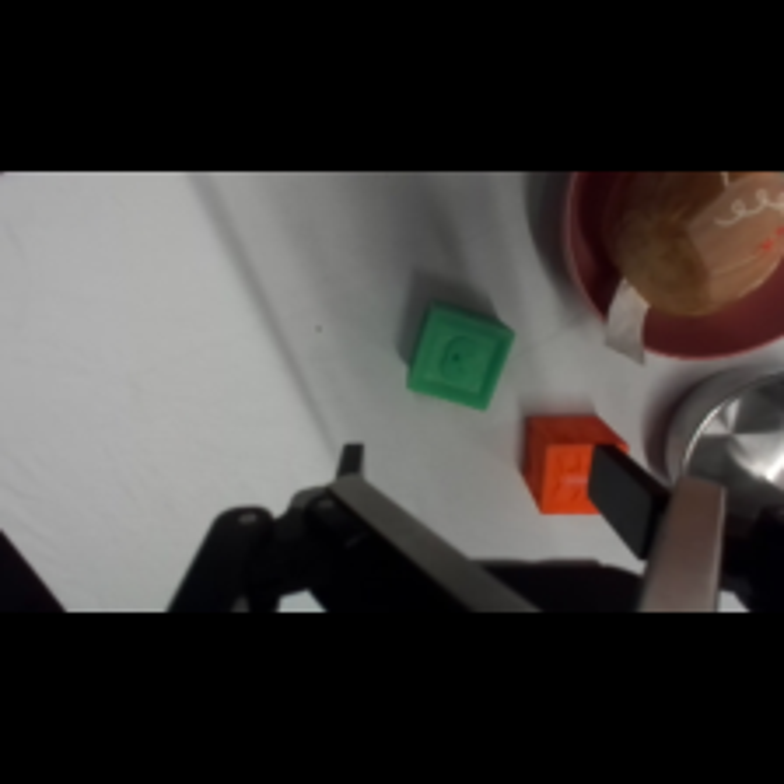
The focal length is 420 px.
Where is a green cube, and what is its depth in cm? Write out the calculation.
Pixel: (460, 355)
Edge pixels: (414, 343), (502, 368)
Size in the image = √((502 - 414)² + (368 - 343)²) = 91 px
Actual size ≈ 6.0 cm
Distance from the camera = focal length · actual size / size in the image = 420 · 6.0 / 91 = 27.7 cm
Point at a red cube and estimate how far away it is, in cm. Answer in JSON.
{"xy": [565, 460], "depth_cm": 29.2}
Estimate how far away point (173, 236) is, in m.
0.306
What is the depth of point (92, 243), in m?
0.310
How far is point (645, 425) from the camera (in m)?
0.335
